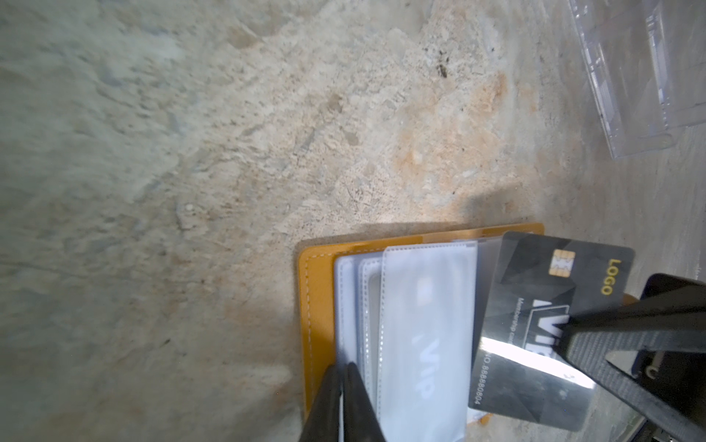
For a grab at the centre of this view, which way should the robot correct to get the black credit card near (x=527, y=290), right or left? Return JSON.
=> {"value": "right"}
Would a sideways shift to the camera's left take the gripper toward or away from the black credit card near (x=527, y=290)? Return JSON.
=> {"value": "away from"}
